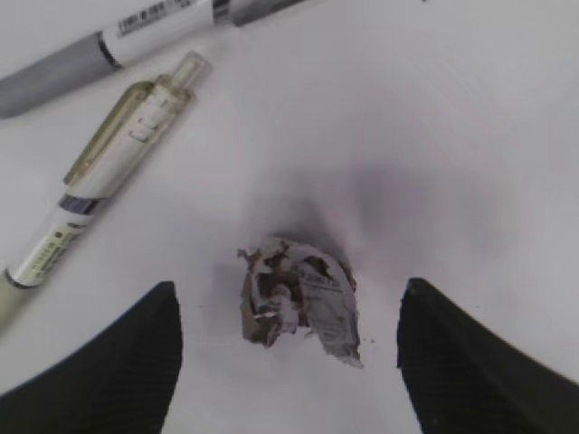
Only counting the approach direction, the crumpled paper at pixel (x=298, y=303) is forward of the fingertip plane by 0.013 m.
To grasp the pen, the jaws have to slide left.
The alignment correction needed for the crumpled paper in the end effector's frame is 0.004 m right and 0.013 m down.
The z-distance from the camera to the pen is 0.137 m.
